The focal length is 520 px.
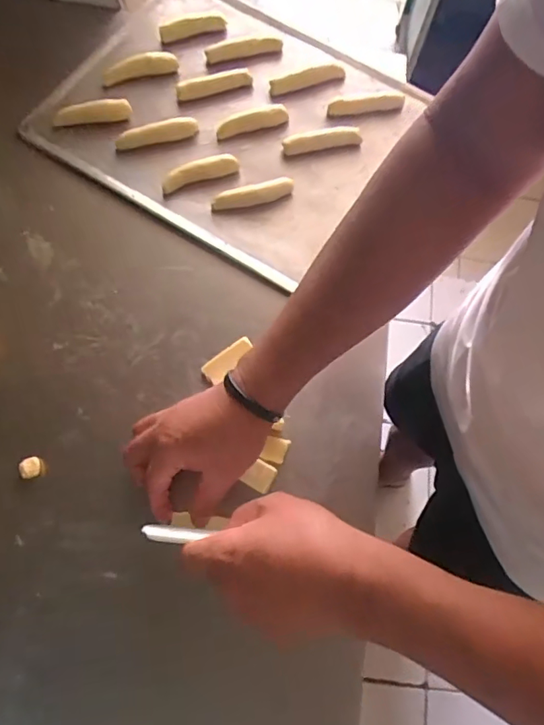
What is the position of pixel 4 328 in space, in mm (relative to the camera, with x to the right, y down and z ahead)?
(-275, -35, 538)

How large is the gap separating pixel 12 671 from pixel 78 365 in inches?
10.82

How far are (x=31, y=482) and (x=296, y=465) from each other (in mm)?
251

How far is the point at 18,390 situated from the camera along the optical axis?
0.515 metres

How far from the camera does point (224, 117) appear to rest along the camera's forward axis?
2.045 ft

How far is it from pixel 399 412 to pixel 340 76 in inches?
17.52

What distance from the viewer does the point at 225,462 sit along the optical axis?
1.453 ft

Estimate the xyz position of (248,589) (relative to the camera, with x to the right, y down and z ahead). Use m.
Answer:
(-0.015, 0.148, 0.341)

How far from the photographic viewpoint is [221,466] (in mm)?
443

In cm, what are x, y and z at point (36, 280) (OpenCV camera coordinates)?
(-25.4, -8.9, 56.5)

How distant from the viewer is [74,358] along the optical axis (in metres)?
0.533

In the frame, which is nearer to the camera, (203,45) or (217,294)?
(217,294)

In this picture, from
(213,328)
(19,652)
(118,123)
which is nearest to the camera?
(19,652)

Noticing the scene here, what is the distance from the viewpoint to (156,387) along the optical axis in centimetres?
52.6

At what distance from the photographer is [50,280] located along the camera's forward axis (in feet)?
1.846

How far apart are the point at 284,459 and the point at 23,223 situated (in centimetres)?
38.6

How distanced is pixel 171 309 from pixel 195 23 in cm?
39.8

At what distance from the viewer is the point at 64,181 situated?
590mm

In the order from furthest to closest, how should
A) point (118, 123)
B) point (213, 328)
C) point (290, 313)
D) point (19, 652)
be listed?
point (118, 123) > point (213, 328) > point (19, 652) > point (290, 313)

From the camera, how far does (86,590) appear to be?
465 mm

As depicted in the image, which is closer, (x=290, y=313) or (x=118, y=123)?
(x=290, y=313)

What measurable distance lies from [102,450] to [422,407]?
42.7 centimetres

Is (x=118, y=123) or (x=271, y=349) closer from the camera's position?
(x=271, y=349)
